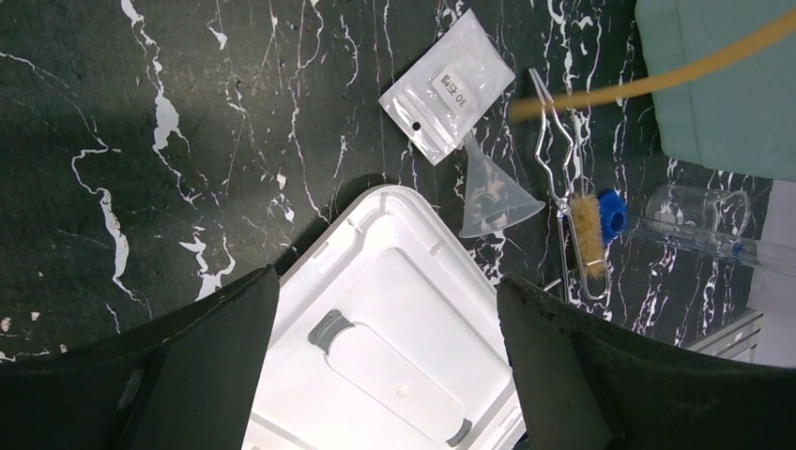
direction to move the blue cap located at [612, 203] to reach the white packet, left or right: left
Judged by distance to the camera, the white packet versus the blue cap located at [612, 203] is closer.
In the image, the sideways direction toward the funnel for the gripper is right.
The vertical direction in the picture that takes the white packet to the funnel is down.
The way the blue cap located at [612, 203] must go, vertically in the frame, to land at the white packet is up.
